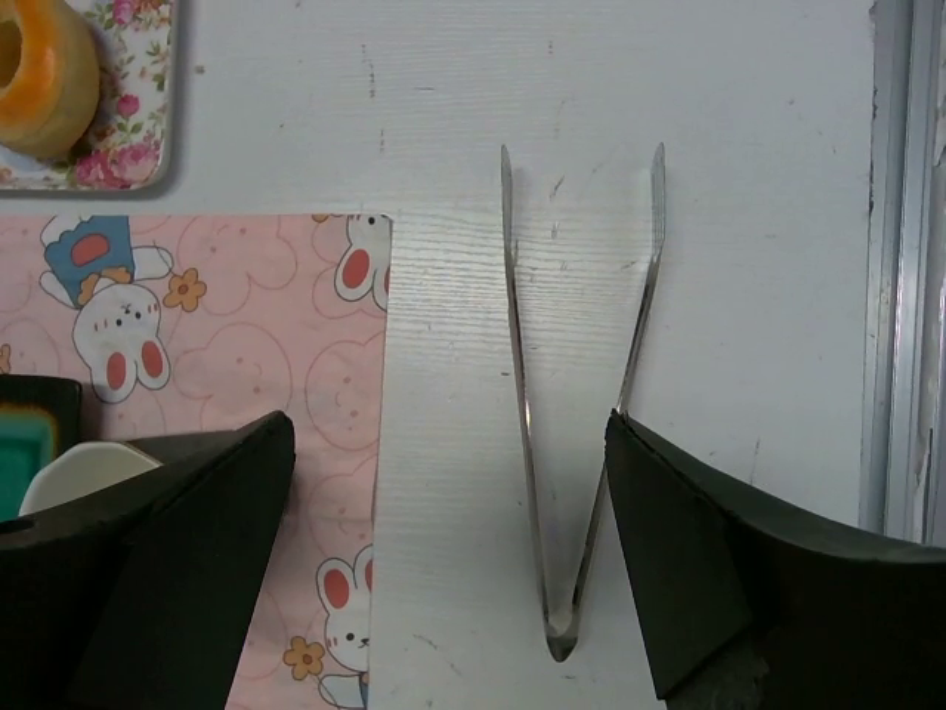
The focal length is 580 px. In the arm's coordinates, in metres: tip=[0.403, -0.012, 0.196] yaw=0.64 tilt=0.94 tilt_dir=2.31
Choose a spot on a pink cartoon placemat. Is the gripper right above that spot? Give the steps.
Pink cartoon placemat: pixel (198, 324)
Spot straight below the gripper: (507, 408)
Error right in the picture ≈ -0.188 m
Error up in the picture ≈ 0.049 m
Picture right, in the arm's axes = (cos(yaw), sin(yaw)) = (cos(0.64), sin(0.64)) = (0.802, 0.597)
Picture up, in the arm's axes = (-sin(yaw), cos(yaw)) = (-0.597, 0.802)
Move = error right · picture right + error up · picture up = -0.188 · (0.802, 0.597) + 0.049 · (-0.597, 0.802) = (-0.180, -0.073) m
Goal = tip + move = (0.403, -0.012) + (-0.180, -0.073) = (0.223, -0.085) m
Distance to move = √((-0.180)² + (-0.073)²) = 0.194 m
Lined up (within 0.02 m)? 0.194 ≥ 0.02, so no
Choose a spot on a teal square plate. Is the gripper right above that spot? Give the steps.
Teal square plate: pixel (40, 407)
Spot straight below the gripper: (507, 408)
Error right in the picture ≈ -0.281 m
Error up in the picture ≈ -0.002 m
Picture right, in the arm's axes = (cos(yaw), sin(yaw)) = (cos(0.64), sin(0.64)) = (0.802, 0.597)
Picture up, in the arm's axes = (-sin(yaw), cos(yaw)) = (-0.597, 0.802)
Move = error right · picture right + error up · picture up = -0.281 · (0.802, 0.597) + (-0.002) · (-0.597, 0.802) = (-0.224, -0.169) m
Goal = tip + move = (0.403, -0.012) + (-0.224, -0.169) = (0.179, -0.181) m
Distance to move = √((-0.224)² + (-0.169)²) = 0.281 m
Lined up (within 0.02 m)? 0.281 ≥ 0.02, so no
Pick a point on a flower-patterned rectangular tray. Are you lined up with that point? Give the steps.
Flower-patterned rectangular tray: pixel (123, 154)
Spot straight below the gripper: (507, 408)
Error right in the picture ≈ -0.241 m
Error up in the picture ≈ 0.157 m
Picture right, in the arm's axes = (cos(yaw), sin(yaw)) = (cos(0.64), sin(0.64)) = (0.802, 0.597)
Picture up, in the arm's axes = (-sin(yaw), cos(yaw)) = (-0.597, 0.802)
Move = error right · picture right + error up · picture up = -0.241 · (0.802, 0.597) + 0.157 · (-0.597, 0.802) = (-0.287, -0.018) m
Goal = tip + move = (0.403, -0.012) + (-0.287, -0.018) = (0.116, -0.030) m
Distance to move = √((-0.287)² + (-0.018)²) = 0.288 m
Lined up (within 0.02 m)? 0.288 ≥ 0.02, so no
